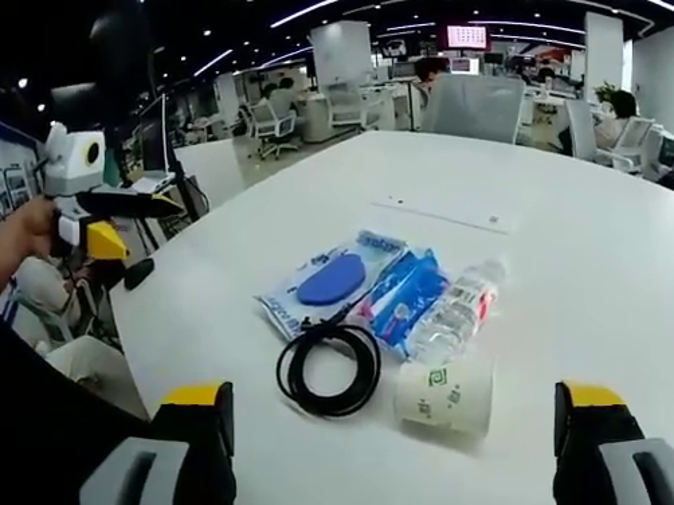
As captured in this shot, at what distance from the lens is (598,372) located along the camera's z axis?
0.200m

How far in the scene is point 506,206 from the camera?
509mm

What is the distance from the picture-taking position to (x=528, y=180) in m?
0.593

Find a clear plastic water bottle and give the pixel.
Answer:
[455,312]

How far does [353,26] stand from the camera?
4139 millimetres

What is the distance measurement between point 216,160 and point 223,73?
4.415 metres

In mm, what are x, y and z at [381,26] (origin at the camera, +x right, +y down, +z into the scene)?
(653, -4576, 4374)

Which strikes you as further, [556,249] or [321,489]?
[556,249]

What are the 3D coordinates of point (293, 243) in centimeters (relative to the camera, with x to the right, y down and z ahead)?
(-8.4, -1.7, 54.5)

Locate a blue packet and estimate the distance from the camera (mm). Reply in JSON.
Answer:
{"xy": [398, 294], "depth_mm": 335}

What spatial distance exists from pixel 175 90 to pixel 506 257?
21.007ft

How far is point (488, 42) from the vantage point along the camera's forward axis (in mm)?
2234

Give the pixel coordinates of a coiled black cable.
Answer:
[328,368]

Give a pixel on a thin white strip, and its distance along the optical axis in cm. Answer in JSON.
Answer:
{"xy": [451, 212], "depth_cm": 52.4}

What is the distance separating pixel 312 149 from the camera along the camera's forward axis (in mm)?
3907

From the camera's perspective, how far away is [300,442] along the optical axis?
245 mm

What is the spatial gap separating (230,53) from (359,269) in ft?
21.921

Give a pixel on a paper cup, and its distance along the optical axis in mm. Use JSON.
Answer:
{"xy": [446, 398], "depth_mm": 203}

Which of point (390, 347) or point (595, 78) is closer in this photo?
point (390, 347)

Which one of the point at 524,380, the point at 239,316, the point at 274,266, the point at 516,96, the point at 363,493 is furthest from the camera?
the point at 516,96

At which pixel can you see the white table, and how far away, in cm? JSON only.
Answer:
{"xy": [633, 281], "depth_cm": 26.8}

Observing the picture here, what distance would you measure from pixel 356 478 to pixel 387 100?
365.2 cm

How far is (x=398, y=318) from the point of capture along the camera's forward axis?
317 mm
